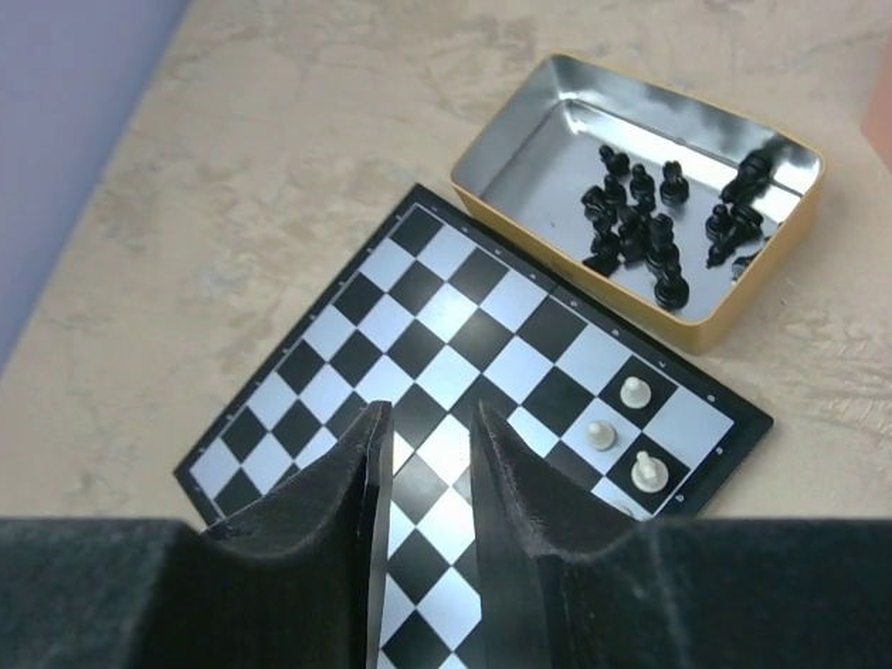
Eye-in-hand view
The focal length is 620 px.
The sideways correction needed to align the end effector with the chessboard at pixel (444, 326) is 7 mm to the right.
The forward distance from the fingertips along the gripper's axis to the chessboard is 181 mm.
